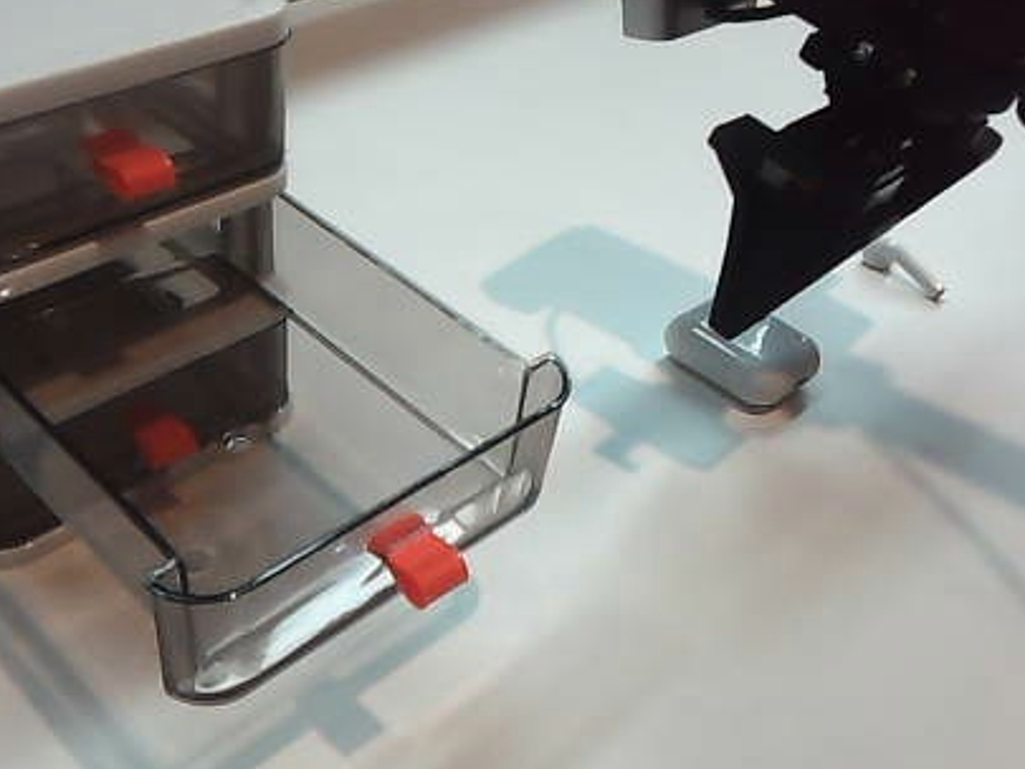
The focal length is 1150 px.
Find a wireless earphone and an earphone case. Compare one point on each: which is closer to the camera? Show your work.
Wireless earphone: pixel (907, 266), depth ≈ 52.9 cm
Earphone case: pixel (737, 360), depth ≈ 44.9 cm
Depths: 44.9 < 52.9
Closer: earphone case
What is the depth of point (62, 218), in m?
0.318
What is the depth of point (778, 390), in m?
0.448
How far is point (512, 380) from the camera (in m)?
0.320
